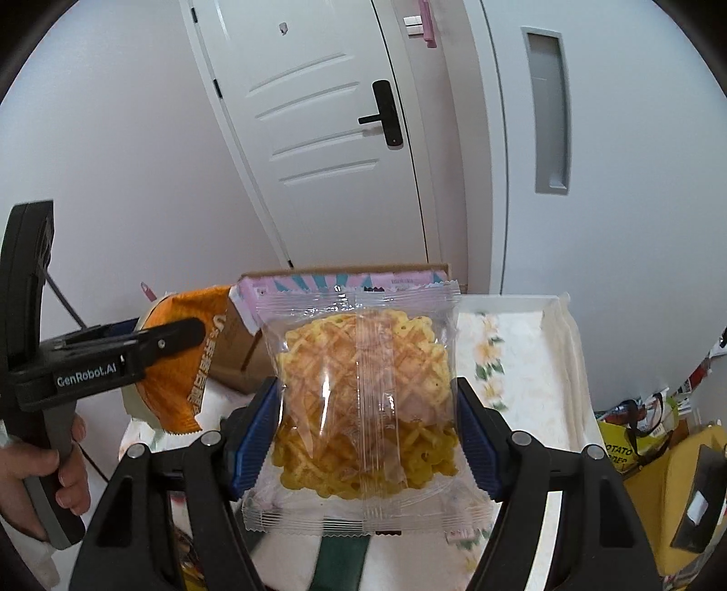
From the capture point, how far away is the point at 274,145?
1.030m

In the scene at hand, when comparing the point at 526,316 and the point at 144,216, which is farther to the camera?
the point at 144,216

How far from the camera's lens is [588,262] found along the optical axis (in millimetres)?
297

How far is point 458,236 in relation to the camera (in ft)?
3.841

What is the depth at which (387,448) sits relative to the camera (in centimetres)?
9.5

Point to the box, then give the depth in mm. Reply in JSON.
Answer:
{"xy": [345, 277], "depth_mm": 356}

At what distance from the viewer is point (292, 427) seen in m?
0.103

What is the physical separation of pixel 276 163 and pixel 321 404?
50.06 inches

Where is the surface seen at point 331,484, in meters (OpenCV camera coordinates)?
(-0.013, 0.067, 0.093)

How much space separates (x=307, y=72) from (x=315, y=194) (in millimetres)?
564

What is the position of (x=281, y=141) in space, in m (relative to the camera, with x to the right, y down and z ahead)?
(-0.354, -0.731, 1.009)

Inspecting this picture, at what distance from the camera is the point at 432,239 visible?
1208 mm

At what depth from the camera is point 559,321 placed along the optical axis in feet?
0.920

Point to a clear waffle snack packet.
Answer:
[363,404]

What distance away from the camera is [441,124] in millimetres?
830

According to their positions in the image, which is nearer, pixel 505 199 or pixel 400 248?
pixel 505 199

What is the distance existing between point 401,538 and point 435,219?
114.7cm

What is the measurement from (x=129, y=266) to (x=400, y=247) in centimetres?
115.0

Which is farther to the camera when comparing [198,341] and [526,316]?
[526,316]
